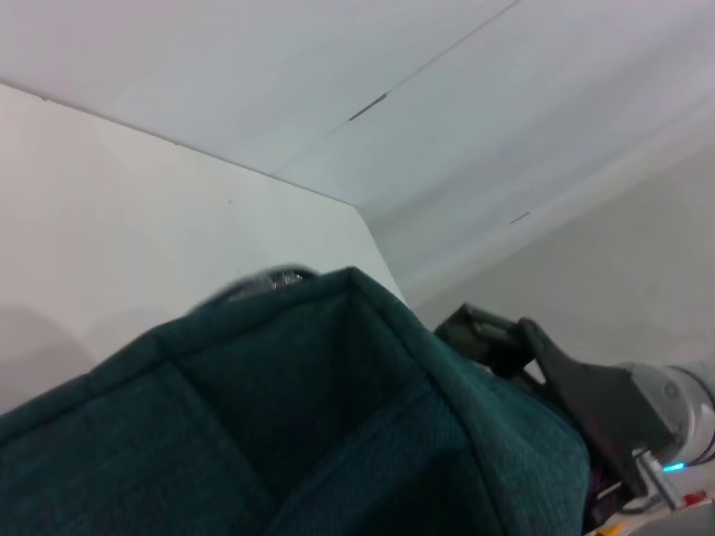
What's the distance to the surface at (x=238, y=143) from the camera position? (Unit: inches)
23.3
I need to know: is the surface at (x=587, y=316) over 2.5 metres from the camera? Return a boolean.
False
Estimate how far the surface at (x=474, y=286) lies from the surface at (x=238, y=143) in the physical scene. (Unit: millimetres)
1050
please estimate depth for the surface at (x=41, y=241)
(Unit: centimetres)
37.2
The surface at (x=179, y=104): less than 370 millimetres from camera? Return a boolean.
False
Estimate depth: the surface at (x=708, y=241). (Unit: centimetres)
140.4
